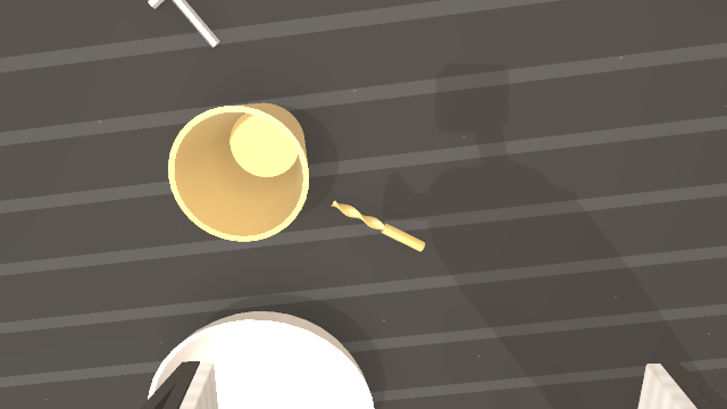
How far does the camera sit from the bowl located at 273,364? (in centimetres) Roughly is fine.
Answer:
The bowl located at 273,364 sits about 41 cm away.
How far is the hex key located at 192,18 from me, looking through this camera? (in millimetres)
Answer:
Somewhere near 335 mm.
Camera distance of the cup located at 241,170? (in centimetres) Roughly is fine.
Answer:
36 cm or so.
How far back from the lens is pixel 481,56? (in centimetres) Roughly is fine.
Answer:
Close to 35 cm.
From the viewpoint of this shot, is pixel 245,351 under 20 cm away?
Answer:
No
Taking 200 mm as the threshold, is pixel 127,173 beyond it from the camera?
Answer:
Yes
